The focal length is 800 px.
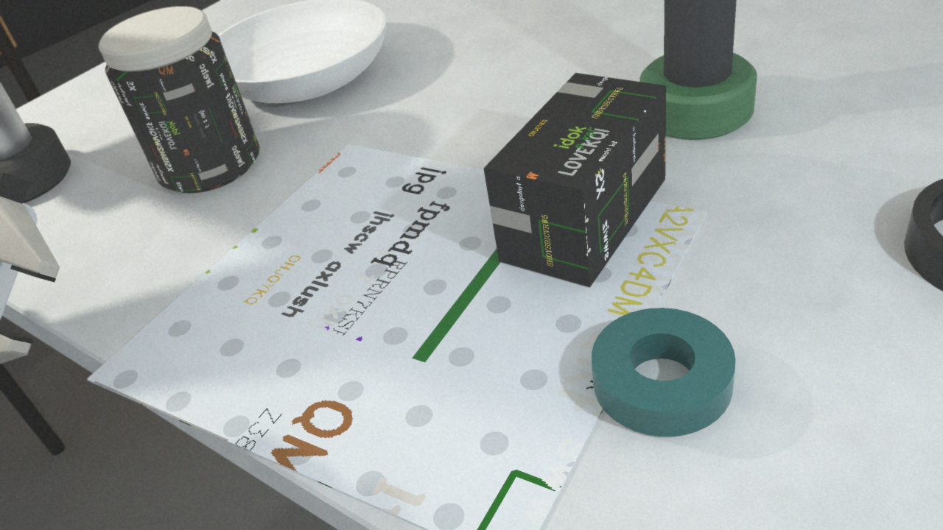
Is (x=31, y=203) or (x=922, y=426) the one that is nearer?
(x=922, y=426)

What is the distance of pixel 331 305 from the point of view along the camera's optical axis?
1.632ft

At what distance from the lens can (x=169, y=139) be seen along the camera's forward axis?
58.7cm

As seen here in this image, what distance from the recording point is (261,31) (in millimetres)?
781

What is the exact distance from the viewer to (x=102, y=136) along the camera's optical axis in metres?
0.724

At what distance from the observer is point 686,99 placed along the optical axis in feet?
1.835

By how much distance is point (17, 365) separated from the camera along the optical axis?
1.794 m

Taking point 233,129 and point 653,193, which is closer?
point 653,193

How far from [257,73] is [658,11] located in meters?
0.383

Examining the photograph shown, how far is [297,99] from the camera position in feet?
2.261

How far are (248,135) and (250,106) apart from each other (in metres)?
0.110

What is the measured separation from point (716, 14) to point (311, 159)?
12.60 inches

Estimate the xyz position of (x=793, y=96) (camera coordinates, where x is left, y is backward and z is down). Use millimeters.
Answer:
(-243, -605, -128)

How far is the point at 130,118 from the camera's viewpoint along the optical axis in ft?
1.932

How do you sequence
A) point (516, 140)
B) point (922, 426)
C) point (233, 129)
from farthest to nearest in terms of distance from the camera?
1. point (233, 129)
2. point (516, 140)
3. point (922, 426)

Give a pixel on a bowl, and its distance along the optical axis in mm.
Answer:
(303, 48), 786 mm

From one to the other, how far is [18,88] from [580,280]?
10.356ft

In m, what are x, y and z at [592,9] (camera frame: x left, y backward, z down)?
(-0.117, -0.775, -0.247)
